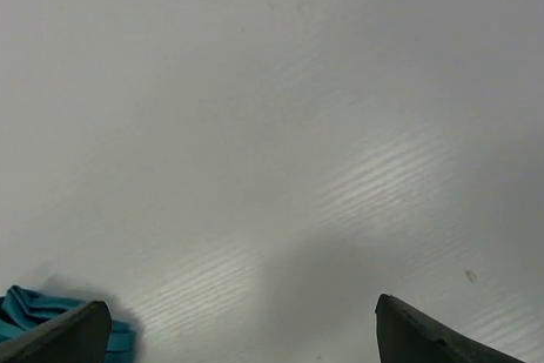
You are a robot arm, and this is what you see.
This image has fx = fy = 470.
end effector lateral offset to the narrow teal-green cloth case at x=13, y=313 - 13.0 cm left.
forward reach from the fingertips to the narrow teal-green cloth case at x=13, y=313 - 5.7 cm.
